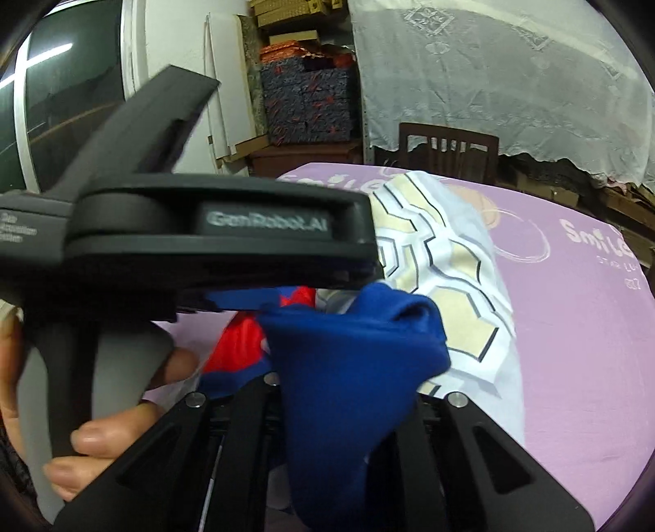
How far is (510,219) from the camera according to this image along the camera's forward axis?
0.34 meters

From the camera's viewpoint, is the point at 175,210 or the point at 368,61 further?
the point at 368,61

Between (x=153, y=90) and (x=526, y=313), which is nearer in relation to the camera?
(x=153, y=90)

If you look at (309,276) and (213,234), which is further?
(309,276)

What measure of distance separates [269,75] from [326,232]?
1.49 meters

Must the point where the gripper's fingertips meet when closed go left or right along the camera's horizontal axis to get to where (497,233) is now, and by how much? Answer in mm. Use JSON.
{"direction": "right", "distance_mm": 264}

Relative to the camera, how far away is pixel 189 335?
0.715ft

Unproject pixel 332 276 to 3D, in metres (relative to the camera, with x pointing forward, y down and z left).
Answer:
(0.073, 0.002, -0.002)

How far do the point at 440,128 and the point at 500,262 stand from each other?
592 millimetres

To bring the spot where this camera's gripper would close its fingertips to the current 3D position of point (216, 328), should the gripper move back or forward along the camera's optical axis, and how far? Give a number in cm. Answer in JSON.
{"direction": "forward", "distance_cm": 9.5}

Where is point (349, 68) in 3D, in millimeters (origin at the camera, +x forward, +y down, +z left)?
(919, -951, -120)

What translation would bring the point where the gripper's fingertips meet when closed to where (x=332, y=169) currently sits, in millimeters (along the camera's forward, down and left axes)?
(418, -263, -17)

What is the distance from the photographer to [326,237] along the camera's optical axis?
6.4cm

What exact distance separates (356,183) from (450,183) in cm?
19.6

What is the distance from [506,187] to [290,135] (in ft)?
3.70

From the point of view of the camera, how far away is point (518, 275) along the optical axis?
248 millimetres

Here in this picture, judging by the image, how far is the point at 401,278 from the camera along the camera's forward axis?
12.5cm

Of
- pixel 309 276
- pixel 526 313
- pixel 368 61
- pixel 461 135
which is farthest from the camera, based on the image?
pixel 368 61

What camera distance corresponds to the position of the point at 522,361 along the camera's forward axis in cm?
15.5

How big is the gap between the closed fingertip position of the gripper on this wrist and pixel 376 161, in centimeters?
110.6

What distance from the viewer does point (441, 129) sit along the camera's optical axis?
0.65 meters

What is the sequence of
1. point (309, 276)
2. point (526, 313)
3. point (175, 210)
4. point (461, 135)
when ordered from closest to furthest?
point (175, 210) → point (309, 276) → point (526, 313) → point (461, 135)

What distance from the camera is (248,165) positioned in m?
1.30

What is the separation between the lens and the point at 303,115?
1153 mm

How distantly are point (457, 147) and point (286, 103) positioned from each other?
924mm

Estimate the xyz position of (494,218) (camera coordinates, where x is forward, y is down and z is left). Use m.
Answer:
(0.350, -0.085, -0.286)

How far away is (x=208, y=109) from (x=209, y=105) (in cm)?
2.2
